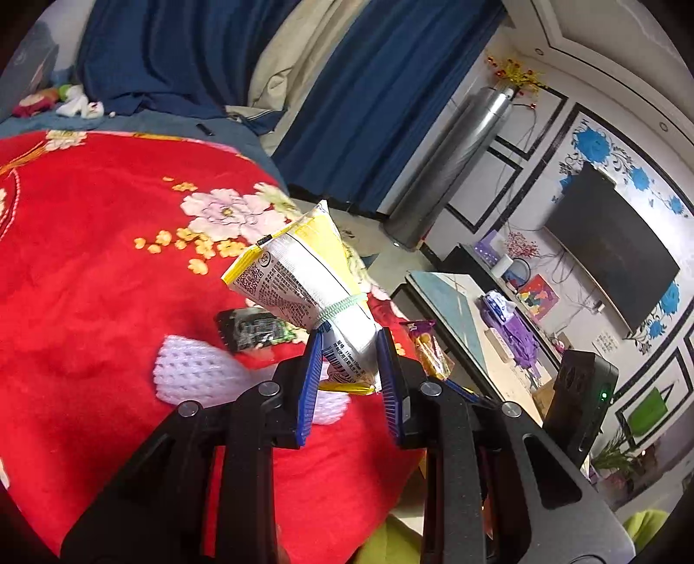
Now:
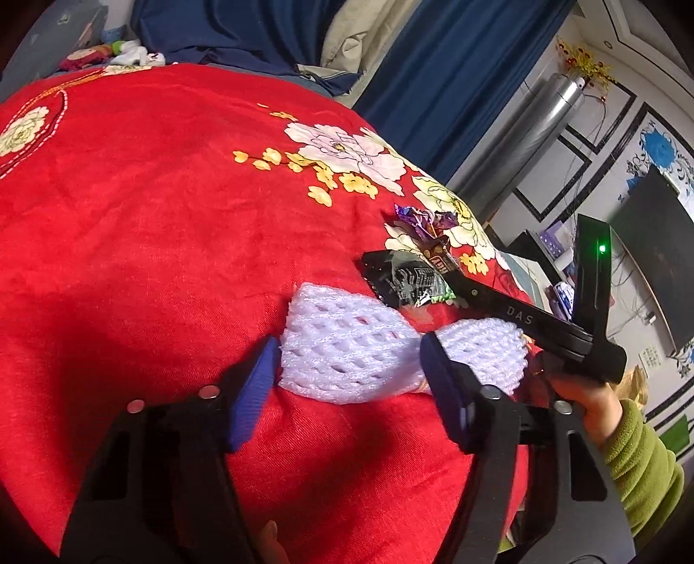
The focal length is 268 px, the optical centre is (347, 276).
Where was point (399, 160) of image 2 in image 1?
[282, 214]
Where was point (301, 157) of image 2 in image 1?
[190, 231]
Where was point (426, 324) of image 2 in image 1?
[266, 361]
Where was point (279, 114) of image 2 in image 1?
[180, 186]
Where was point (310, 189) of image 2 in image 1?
[190, 262]
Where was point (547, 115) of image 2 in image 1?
[475, 129]
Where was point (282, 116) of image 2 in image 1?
[182, 189]
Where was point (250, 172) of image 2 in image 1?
[144, 257]
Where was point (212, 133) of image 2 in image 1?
[121, 222]
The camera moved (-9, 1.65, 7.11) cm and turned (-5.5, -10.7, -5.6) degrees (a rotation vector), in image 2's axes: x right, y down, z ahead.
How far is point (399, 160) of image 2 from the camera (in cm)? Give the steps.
Same point in image 1: (282, 214)
Lens distortion: too large to triangulate
Estimated depth ≈ 35.7 cm
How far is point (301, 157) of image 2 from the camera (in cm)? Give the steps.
Same point in image 1: (190, 231)
Lens distortion: too large to triangulate
Estimated depth ≈ 24.9 cm
